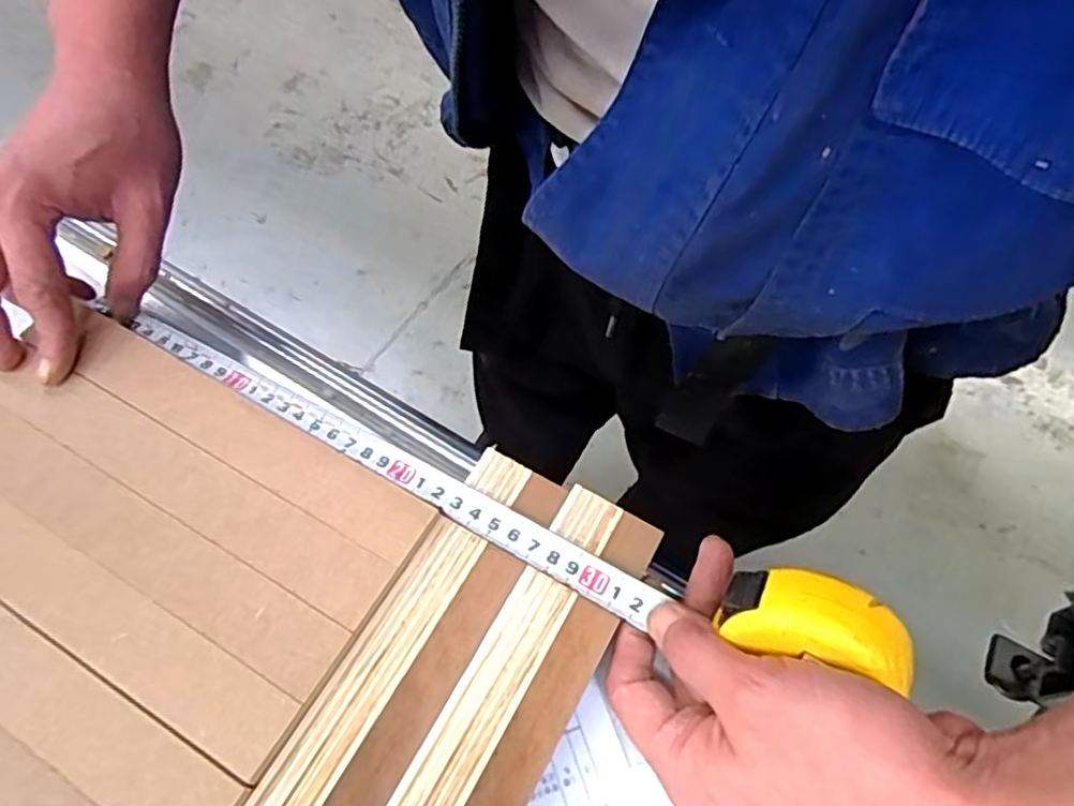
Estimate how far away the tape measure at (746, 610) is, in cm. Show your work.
Endpoints: (150, 341), (909, 632)
True span ≈ 36.6 cm
Span in the image = sqrt((909 - 150)^2 + (632 - 341)^2) = 813 px
Focal length ≈ 710 px
Distance from the camera = focal length * true span / span in the image = 710 * 36.6 / 813 = 32.0 cm
